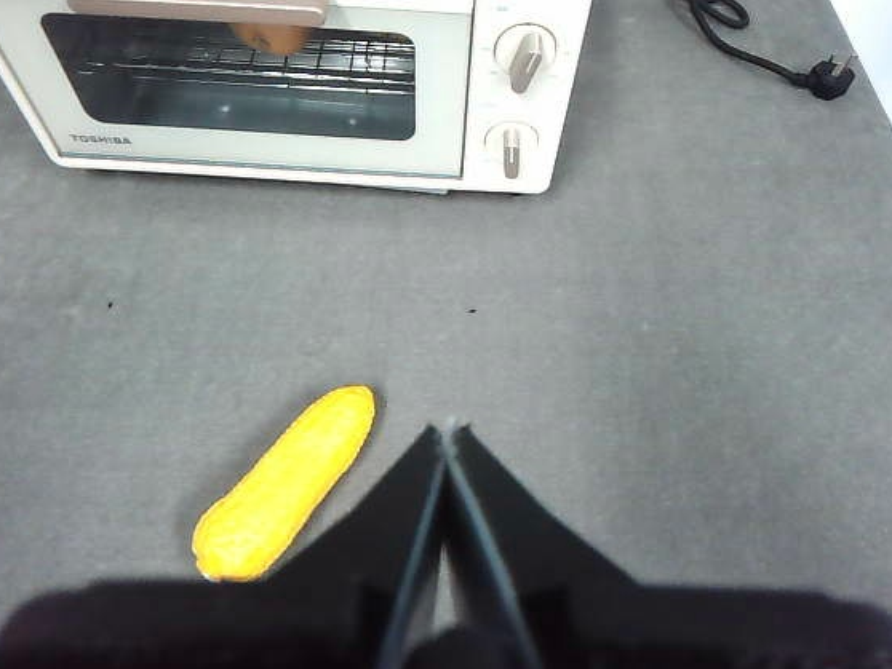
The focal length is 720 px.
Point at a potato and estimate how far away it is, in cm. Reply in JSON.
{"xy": [264, 35], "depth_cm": 42.7}
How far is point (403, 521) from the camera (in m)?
0.093
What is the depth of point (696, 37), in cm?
68.5
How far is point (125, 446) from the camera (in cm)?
43.9
